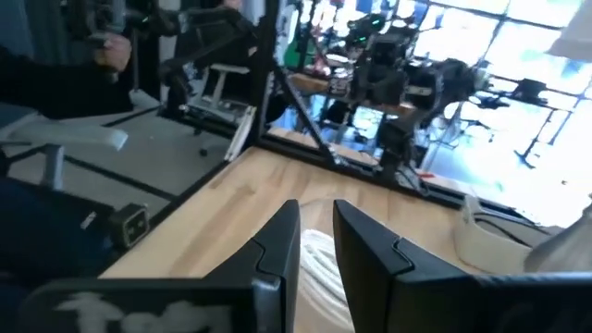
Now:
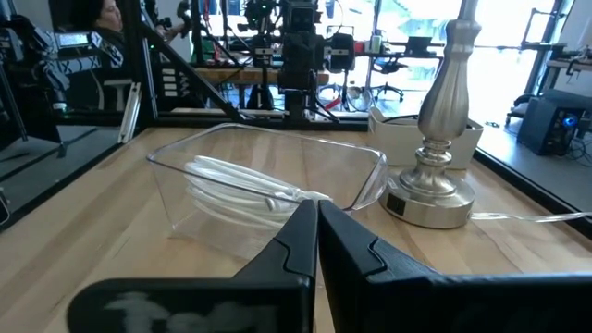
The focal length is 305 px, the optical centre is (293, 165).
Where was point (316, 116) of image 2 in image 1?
[406, 180]
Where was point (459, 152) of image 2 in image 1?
hidden
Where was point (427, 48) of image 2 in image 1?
[539, 94]
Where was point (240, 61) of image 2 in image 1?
[336, 71]
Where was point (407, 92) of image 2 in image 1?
[499, 133]
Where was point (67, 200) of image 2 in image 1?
[185, 219]
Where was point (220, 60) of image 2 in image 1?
[319, 70]
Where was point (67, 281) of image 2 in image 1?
hidden
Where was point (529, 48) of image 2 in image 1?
out of view
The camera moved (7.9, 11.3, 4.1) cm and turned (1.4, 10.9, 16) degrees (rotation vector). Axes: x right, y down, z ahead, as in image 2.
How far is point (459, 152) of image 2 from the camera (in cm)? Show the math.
Match in image 1: hidden, so can't triangulate
Depth by eye ≈ 53.6 cm
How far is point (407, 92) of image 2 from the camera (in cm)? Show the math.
Match in image 1: (499, 133)
Lens distortion: small
Corrected for the turn = (499, 133) rotated by (-1.4, -10.9, -16) degrees = (410, 101)
Shift in y = 101 - 92 = 9 px, too small to triangulate
Depth by eye ≈ 404.6 cm
